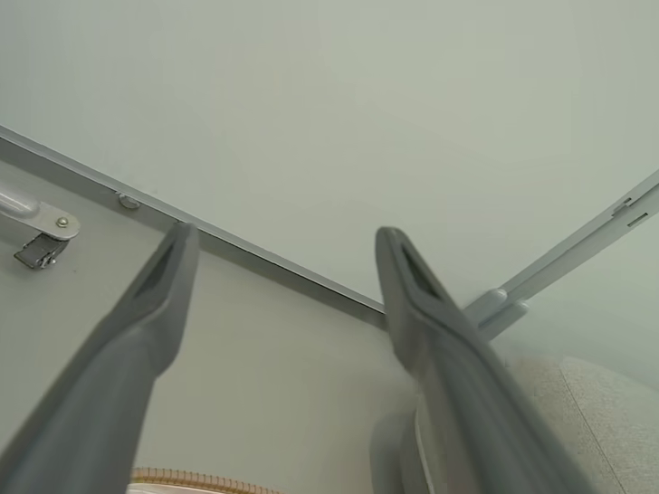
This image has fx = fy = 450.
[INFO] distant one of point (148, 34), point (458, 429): point (148, 34)
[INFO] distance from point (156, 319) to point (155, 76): 22.0 inches
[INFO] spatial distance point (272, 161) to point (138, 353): 23.4 inches
